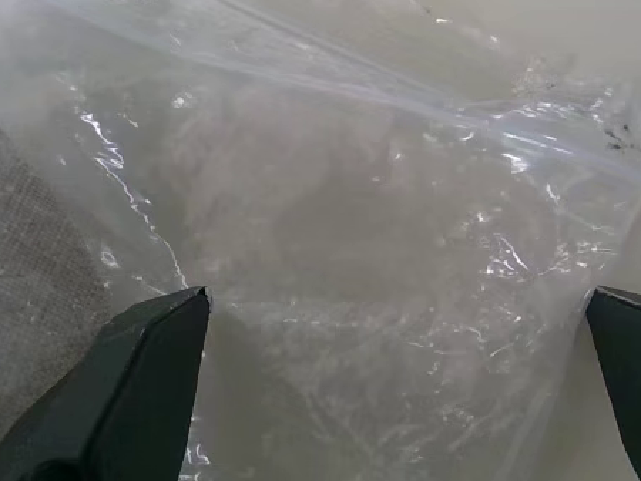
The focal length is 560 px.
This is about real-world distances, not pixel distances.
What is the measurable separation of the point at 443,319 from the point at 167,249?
5.1 cm

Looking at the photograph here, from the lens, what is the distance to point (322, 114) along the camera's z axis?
0.10 metres

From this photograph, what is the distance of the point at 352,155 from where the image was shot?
101mm

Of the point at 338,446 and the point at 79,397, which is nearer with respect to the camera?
the point at 79,397

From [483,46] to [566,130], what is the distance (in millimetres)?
24

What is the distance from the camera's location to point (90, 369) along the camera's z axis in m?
0.07

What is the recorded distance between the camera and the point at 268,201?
0.10 meters

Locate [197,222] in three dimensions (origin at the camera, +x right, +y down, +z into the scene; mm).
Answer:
(-22, -3, 104)

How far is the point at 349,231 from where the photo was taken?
102 millimetres

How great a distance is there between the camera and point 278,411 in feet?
0.32

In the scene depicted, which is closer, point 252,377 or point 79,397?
point 79,397

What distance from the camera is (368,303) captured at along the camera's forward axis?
9.9 centimetres

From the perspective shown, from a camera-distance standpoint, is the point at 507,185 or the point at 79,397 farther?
the point at 507,185

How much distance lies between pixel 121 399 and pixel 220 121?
0.188ft

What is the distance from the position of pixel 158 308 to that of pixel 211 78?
47 mm

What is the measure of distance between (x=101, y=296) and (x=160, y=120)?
0.112 ft

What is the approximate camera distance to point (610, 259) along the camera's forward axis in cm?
9.4

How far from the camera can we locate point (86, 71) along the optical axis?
0.11 m

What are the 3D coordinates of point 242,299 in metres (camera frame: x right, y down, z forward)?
(-0.014, 0.011, 0.102)

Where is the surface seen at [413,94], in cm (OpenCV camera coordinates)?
(1.7, -2.6, 10.1)
